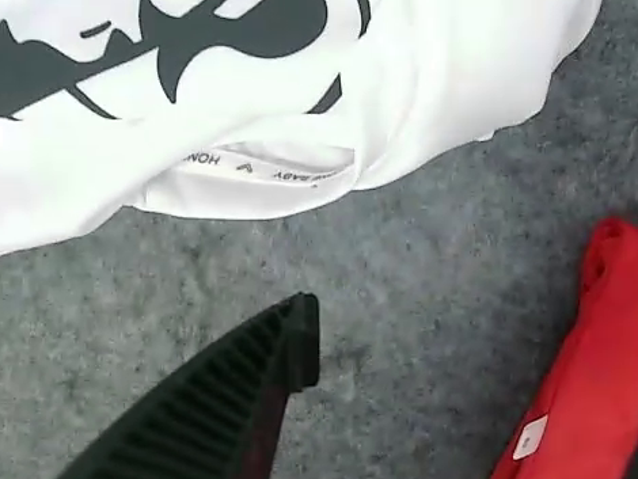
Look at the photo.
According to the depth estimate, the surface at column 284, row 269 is 24.0cm from the camera.
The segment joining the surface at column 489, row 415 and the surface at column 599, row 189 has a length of 10.6cm.
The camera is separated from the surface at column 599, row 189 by 23.0cm.
